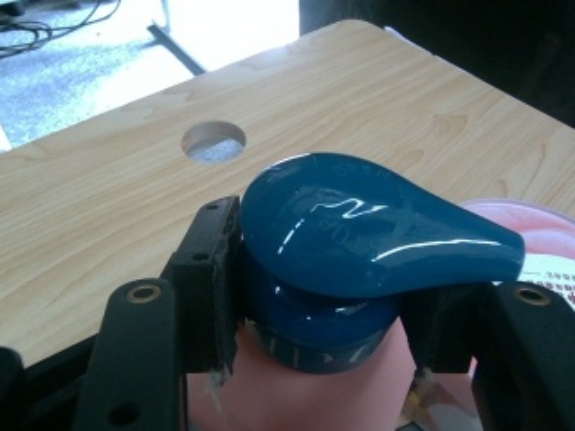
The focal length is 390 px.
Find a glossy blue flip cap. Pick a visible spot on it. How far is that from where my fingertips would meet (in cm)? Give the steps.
Where the fingertips would meet: at (311, 242), depth ≈ 11.4 cm
Glossy blue flip cap: at (352, 235), depth ≈ 7.7 cm
Ahead = object depth - fingertip depth = 7.7 - 11.4 = -3.7 cm
Right of the fingertips ≈ 0.5 cm
Down from the fingertips ≈ -0.4 cm
Straight-line distance = √(ahead² + right² + down²) = √((-3.7)² + 0.5² + (-0.4)²) = 3.8 cm
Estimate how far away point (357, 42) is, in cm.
40.8
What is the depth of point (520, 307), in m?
0.067
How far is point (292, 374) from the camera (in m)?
0.101
